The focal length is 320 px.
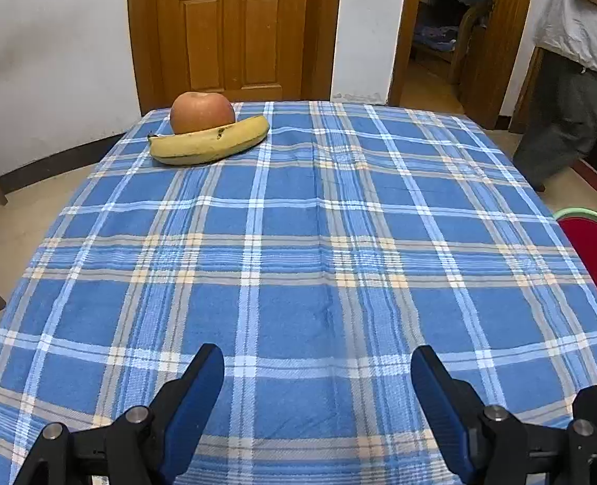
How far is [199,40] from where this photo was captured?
1417 mm

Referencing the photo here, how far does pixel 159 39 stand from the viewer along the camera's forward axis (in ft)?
4.381

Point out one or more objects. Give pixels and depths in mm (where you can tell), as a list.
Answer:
- person [577,44]
- apple [202,111]: 322 mm
- banana [210,142]: 312 mm

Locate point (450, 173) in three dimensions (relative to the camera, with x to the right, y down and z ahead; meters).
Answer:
(0.172, -0.082, 0.335)

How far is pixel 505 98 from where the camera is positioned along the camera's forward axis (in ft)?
6.020

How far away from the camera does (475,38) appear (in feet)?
6.592

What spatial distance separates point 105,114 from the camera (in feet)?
4.310

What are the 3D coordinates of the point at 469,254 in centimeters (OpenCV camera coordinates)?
(14.2, 0.8, 24.3)

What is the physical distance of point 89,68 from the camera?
1.126 m

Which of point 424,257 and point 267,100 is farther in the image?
point 267,100

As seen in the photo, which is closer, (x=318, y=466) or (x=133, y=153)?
(x=318, y=466)

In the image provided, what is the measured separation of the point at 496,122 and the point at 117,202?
2.521 m

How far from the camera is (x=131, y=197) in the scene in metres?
0.289

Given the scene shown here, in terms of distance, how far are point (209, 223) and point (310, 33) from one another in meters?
1.611

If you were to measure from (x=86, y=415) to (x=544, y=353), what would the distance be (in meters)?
0.308

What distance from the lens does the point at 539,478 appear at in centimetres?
11.0

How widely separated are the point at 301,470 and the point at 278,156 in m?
0.295

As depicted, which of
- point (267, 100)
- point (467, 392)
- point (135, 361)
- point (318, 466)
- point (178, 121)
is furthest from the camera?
point (267, 100)
